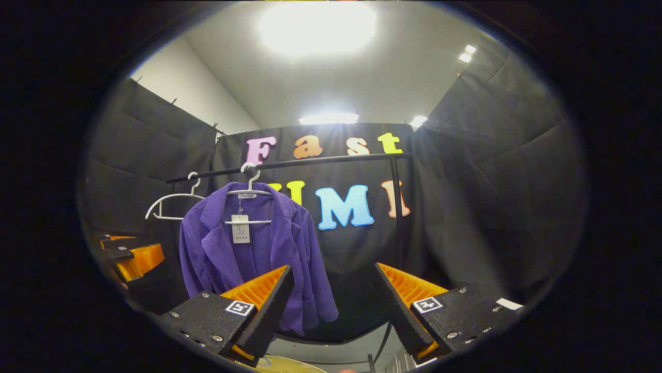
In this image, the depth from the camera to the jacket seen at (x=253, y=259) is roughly 407 millimeters.
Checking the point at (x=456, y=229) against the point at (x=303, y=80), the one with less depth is the point at (x=456, y=229).
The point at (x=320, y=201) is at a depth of 1042 millimeters.
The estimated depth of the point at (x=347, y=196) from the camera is 1045 millimeters.
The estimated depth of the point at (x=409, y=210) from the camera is 1007 millimeters.
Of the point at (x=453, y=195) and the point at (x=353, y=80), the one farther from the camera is the point at (x=353, y=80).
